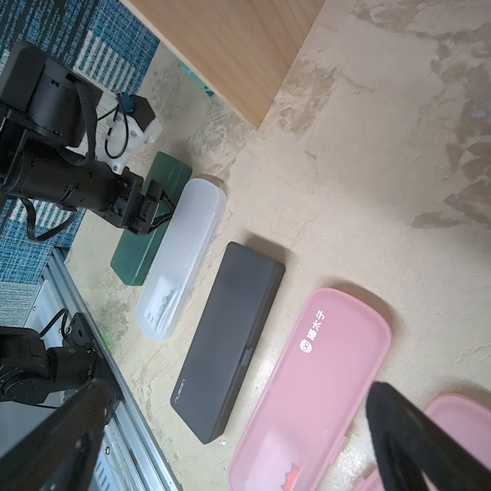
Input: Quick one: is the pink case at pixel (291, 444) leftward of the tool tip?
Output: no
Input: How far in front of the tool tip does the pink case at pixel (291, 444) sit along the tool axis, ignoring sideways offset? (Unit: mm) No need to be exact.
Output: 84 millimeters
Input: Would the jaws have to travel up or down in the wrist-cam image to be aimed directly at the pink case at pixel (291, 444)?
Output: down
